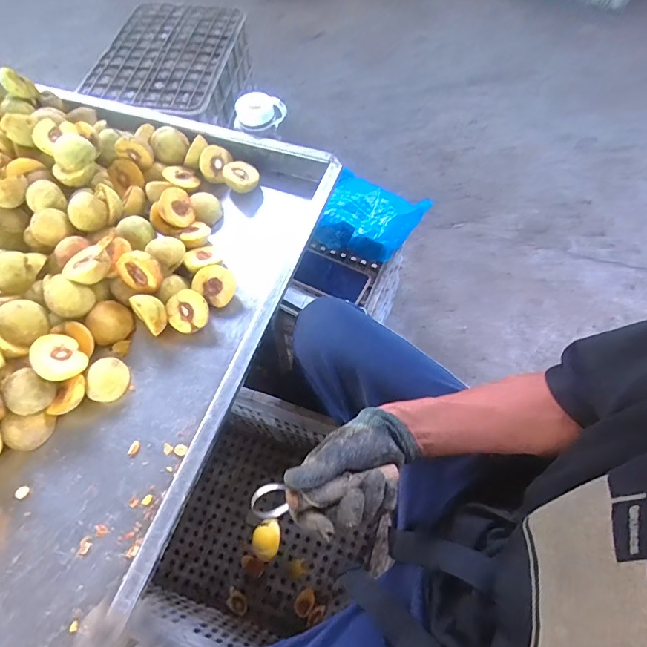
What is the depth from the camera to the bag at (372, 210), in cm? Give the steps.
Edges: (328, 200), (412, 231)
True size across the view ~ 17.1 cm
Apparent size = sqrt((412 - 328)**2 + (231 - 200)**2) = 90 px
Focal length ~ 430 px
Distance from the camera = focal length * true size / apparent size = 430 * 17.1 / 90 = 81.7 cm
